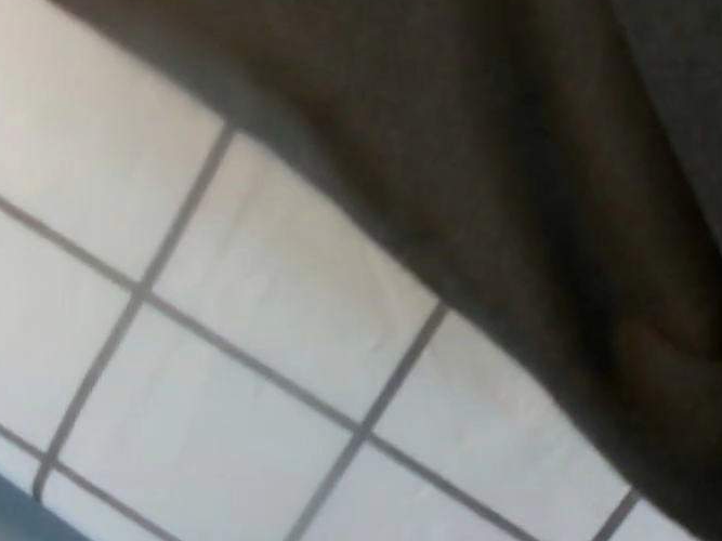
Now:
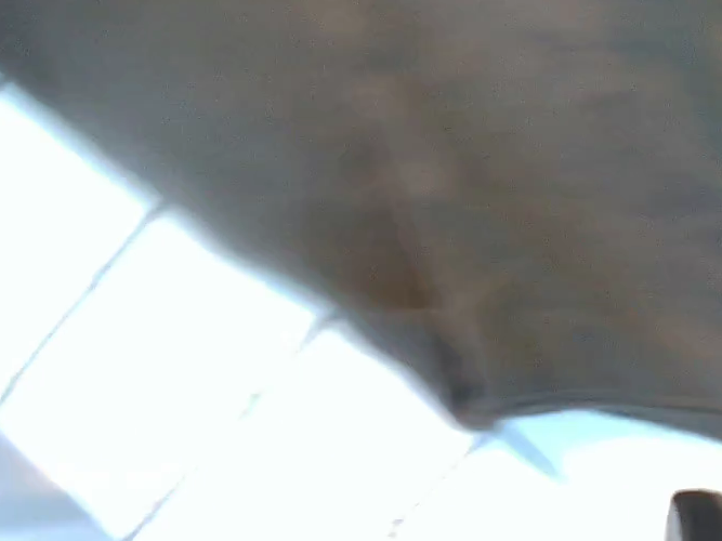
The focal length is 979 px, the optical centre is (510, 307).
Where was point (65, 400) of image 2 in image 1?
[117, 465]
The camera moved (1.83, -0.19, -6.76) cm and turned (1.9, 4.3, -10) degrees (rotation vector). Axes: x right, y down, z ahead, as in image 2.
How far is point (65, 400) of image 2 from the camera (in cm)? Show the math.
In image 1: (117, 465)
Lens distortion: small
Without the rotation = (117, 465) rotated by (-1.9, -4.3, 10) degrees = (1, 424)
Shift in x = 1 - 65 = -64 px
Pixels from centre = 1 - 510 = -509 px
Depth = (focal length * move right - pixels from centre * move ahead) / shift = (979 * 1.83 - (-509) * (-6.76)) / (-64) = (1791.57 - 3440.84) / (-64) = -1649.27 / (-64) = 25.8 cm
